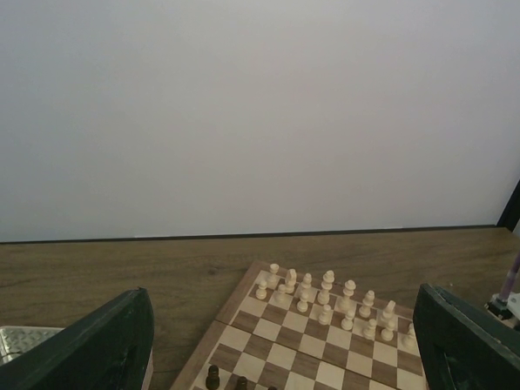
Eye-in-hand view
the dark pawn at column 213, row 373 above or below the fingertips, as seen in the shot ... Below.
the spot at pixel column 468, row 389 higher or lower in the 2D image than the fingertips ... Lower.
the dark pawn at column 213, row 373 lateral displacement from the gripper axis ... Left 7cm.
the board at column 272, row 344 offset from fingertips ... Left 1cm, down 29cm and forward 23cm.
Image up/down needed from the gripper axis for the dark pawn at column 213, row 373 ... Down.
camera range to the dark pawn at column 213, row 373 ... 36cm.
